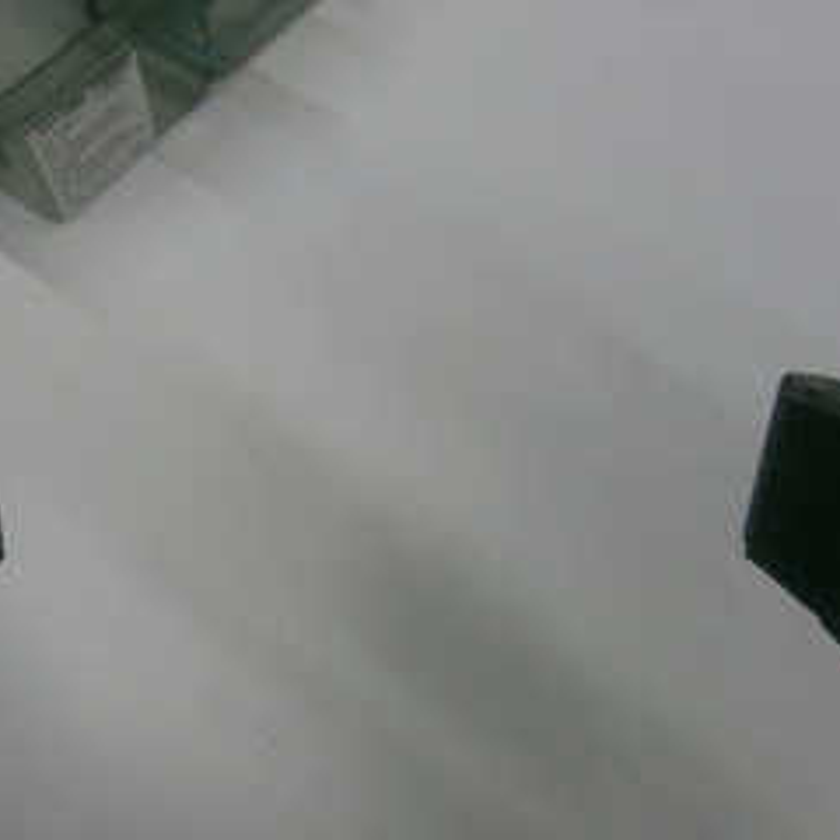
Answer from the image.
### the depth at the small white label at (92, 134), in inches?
7

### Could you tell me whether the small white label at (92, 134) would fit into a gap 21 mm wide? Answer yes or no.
no

